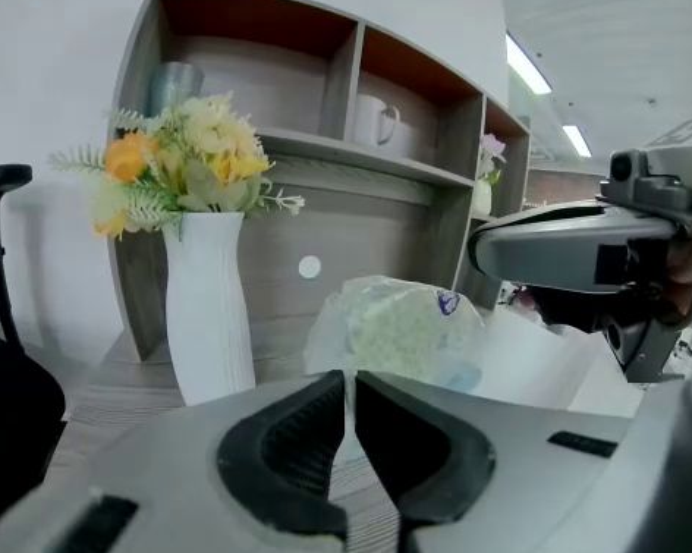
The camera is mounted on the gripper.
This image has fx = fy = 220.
**Question:** In terms of depth, which comes first from the camera: pixel (200, 203) or the wooden shelf near (376, 162)?
**Answer:** Pixel (200, 203)

**Question:** Give the depth of the mug near (376, 121) relative to the camera. A rough figure will do.
**Answer:** About 31 cm

**Question:** The mug near (376, 121) to the wooden shelf near (376, 162), how far? A rough figure will do.
**Answer:** About 7 cm

**Question:** How far is pixel (491, 349) from me, looking through this camera? A rough figure will do.
**Answer:** About 43 cm

**Question:** Of pixel (430, 189) and pixel (249, 368), is the latter farther from the camera? Yes or no?
**Answer:** No

**Question:** Estimate depth: pixel (464, 260). A rough figure will do.
**Answer:** About 67 cm

**Question:** quick check: pixel (392, 201) or pixel (335, 143) closer to cam?
**Answer:** Pixel (335, 143)

